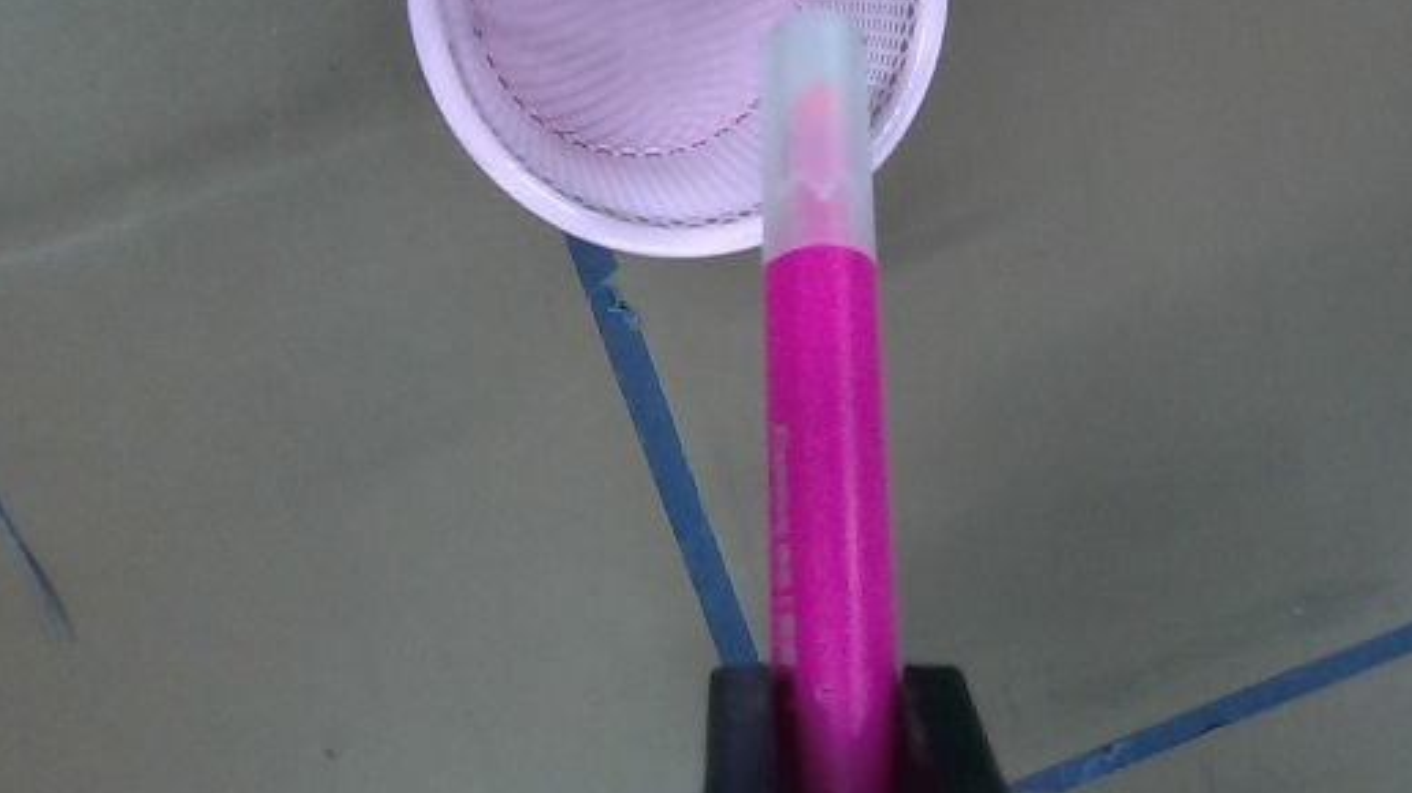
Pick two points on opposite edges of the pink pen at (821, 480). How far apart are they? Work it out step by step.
Actual size ≈ 1.4 cm
Endpoints: (769, 483), (884, 478)
Apparent size = √((884 − 769)² + (483 − 478)²) = 115 px
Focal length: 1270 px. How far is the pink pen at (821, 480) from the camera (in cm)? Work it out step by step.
Depth = focal length × actual size / apparent size = 1270 × 1.4 / 115 = 15.5 cm
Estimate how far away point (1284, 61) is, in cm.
33.6
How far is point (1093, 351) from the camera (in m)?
0.35
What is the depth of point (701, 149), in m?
0.30
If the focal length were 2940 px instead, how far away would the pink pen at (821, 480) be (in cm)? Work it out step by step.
Depth = focal length × actual size / apparent size = 2940 × 1.4 / 115 = 35.8 cm
